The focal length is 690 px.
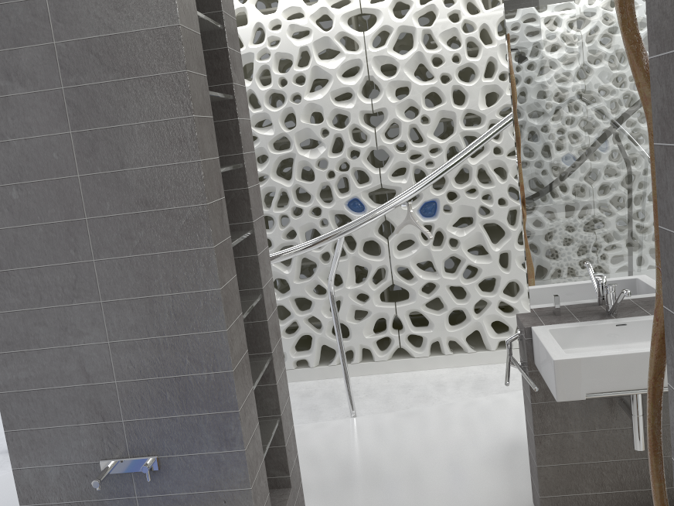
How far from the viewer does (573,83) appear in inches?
103

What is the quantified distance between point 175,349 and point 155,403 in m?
0.20

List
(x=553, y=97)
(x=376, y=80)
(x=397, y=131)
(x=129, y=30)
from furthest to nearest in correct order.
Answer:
(x=397, y=131)
(x=376, y=80)
(x=553, y=97)
(x=129, y=30)

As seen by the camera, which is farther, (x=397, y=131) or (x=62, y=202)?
(x=397, y=131)

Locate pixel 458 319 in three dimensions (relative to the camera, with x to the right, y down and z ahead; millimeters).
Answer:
(1077, 584, 6073)

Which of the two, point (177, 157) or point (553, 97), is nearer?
point (177, 157)

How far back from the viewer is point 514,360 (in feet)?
8.90

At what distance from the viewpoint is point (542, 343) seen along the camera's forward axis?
2468mm

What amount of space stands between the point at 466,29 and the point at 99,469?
4805 mm

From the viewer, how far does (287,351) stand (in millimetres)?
5281

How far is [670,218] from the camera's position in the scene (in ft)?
3.45

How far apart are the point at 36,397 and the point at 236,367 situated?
2.18ft

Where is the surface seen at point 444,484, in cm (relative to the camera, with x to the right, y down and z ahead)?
(50, 109, 325)

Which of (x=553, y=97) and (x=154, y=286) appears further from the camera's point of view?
(x=553, y=97)

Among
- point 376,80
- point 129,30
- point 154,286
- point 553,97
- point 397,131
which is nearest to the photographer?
point 129,30

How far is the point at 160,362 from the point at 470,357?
133 inches

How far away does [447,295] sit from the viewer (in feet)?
16.7

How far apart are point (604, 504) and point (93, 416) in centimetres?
200

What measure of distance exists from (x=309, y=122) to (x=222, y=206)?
2855mm

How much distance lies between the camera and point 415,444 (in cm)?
369

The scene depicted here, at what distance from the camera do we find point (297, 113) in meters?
4.95

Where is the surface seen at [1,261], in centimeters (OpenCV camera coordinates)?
(-106, 3, 218)

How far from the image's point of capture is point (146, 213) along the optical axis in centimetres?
211
